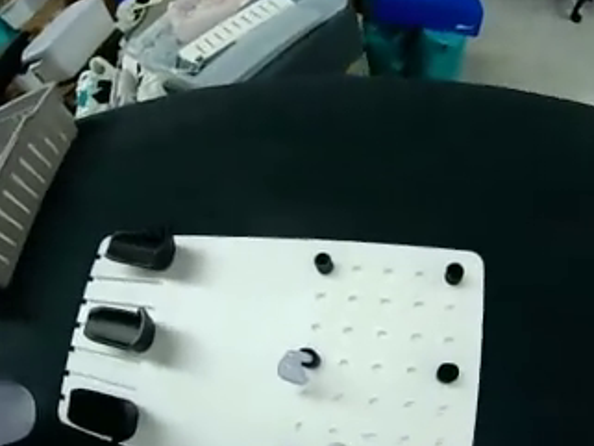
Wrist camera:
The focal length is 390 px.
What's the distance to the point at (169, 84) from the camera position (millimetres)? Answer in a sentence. The estimated depth of the point at (169, 84) from the camera is 648 mm.
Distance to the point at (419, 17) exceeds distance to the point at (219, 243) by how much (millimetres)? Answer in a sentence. The point at (419, 17) is farther from the camera than the point at (219, 243) by 758 mm.
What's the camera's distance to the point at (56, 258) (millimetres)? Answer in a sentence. The z-distance from the camera to the point at (56, 258) is 336 mm.
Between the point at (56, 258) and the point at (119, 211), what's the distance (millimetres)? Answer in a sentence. The direct distance between the point at (56, 258) and the point at (119, 211) works out to 85 mm.
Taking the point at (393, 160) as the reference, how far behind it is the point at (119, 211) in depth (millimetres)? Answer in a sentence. Relative to the camera, the point at (119, 211) is deeper than the point at (393, 160) by 49 mm.
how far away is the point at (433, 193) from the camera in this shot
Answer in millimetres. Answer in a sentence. In camera coordinates, the point at (433, 193) has a depth of 264 mm.
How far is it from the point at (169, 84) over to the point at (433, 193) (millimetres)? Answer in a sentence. From the point at (169, 84) to the point at (433, 193) it is 552 mm.
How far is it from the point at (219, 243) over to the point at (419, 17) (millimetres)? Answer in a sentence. The actual distance between the point at (219, 243) and the point at (419, 17) is close to 1083 mm.
